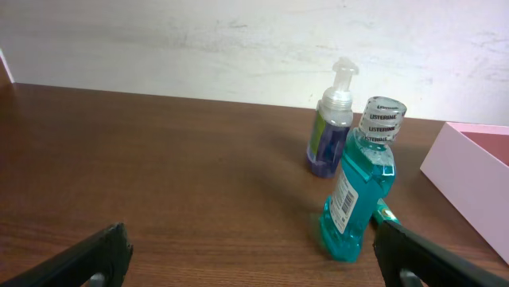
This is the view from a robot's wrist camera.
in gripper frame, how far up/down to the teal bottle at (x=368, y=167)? 4.4 centimeters down
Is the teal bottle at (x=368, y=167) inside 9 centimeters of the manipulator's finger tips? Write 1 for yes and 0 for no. 0
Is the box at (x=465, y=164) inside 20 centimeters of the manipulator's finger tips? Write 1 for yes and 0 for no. 0
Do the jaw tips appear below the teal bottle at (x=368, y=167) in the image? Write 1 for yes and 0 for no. 1
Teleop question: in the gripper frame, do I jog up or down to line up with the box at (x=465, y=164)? down
